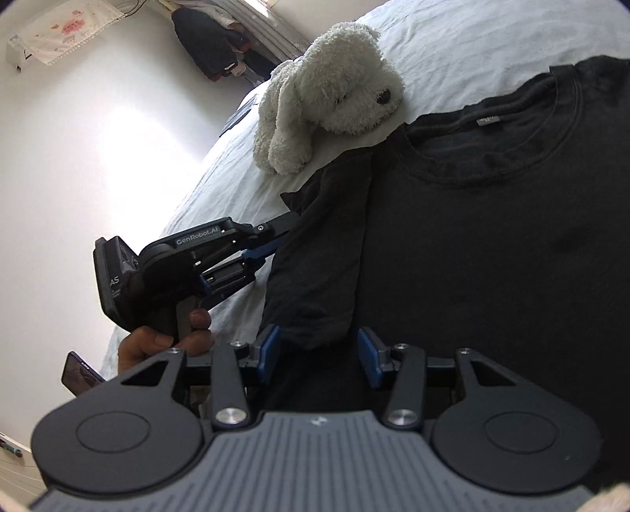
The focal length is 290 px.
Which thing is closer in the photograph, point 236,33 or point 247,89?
point 236,33

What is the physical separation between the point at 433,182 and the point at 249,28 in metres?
2.34

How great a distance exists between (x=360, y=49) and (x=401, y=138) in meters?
0.12

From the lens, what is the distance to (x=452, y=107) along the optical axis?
8.50 inches

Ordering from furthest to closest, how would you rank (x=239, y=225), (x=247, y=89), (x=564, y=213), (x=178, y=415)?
(x=247, y=89) > (x=239, y=225) > (x=564, y=213) > (x=178, y=415)

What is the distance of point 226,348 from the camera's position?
93mm

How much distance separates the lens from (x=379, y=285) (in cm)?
18.1

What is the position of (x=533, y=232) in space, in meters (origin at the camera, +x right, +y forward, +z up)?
(0.112, 0.121, 0.015)

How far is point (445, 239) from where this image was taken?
0.16 meters

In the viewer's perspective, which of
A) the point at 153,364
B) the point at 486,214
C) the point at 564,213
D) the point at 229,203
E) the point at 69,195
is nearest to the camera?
the point at 153,364

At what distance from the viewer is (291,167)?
1.182ft

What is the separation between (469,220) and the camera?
0.506 ft

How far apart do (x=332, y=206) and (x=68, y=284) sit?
1643mm

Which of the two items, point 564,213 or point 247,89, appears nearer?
point 564,213

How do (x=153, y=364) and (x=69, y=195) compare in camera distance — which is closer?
(x=153, y=364)

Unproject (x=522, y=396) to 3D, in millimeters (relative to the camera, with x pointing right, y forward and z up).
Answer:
(51, 54, -33)

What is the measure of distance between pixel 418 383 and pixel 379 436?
0.03m

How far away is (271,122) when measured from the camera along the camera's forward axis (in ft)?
1.37

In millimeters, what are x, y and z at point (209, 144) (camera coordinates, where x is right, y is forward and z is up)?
(-770, 1887, 843)

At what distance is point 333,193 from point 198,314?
0.16m

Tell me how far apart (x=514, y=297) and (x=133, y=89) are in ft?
7.37

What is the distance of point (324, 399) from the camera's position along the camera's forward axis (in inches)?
5.76

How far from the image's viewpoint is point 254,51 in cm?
185.6
